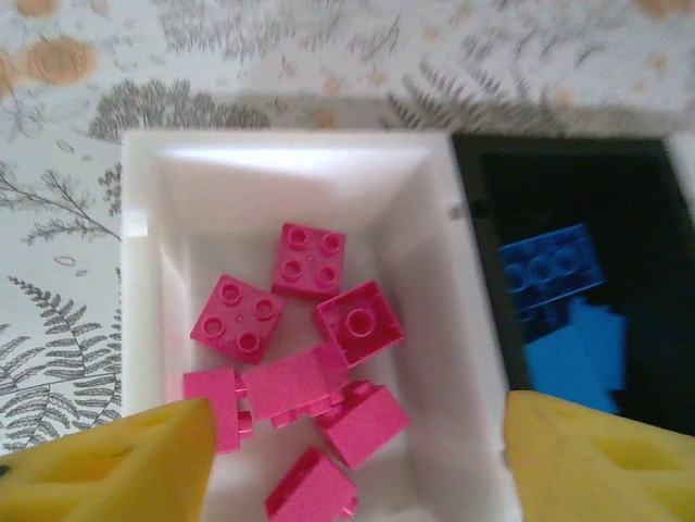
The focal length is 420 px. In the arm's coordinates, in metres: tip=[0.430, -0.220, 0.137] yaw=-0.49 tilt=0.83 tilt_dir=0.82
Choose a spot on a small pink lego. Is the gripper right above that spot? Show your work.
Small pink lego: at (240, 315)
Spot straight below the gripper: (301, 415)
Gap right in the picture ≈ -0.027 m
Gap up in the picture ≈ 0.041 m
Picture right, in the arm's axes = (cos(yaw), sin(yaw)) = (cos(-0.49), sin(-0.49)) = (0.882, -0.471)
Picture up, in the arm's axes = (-sin(yaw), cos(yaw)) = (0.471, 0.882)
Move = gap right × picture right + gap up × picture up = -0.027 × (0.882, -0.471) + 0.041 × (0.471, 0.882) = (-0.005, 0.049) m
Target = tip + move = (0.430, -0.220) + (-0.005, 0.049) = (0.425, -0.171) m
Distance to move = √((-0.005)² + 0.049²) = 0.049 m
Lined up (within 0.02 m)? 0.049 ≥ 0.02, so no
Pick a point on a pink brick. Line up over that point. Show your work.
Pink brick: at (220, 386)
Spot straight below the gripper: (301, 415)
Gap right in the picture ≈ -0.033 m
Gap up in the picture ≈ 0.011 m
Picture right, in the arm's axes = (cos(yaw), sin(yaw)) = (cos(-0.49), sin(-0.49)) = (0.882, -0.471)
Picture up, in the arm's axes = (-sin(yaw), cos(yaw)) = (0.471, 0.882)
Move = gap right × picture right + gap up × picture up = -0.033 × (0.882, -0.471) + 0.011 × (0.471, 0.882) = (-0.024, 0.025) m
Target = tip + move = (0.430, -0.220) + (-0.024, 0.025) = (0.406, -0.195) m
Distance to move = √((-0.024)² + 0.025²) = 0.035 m
Lined up before moving (within 0.02 m)? 0.035 ≥ 0.02, so no
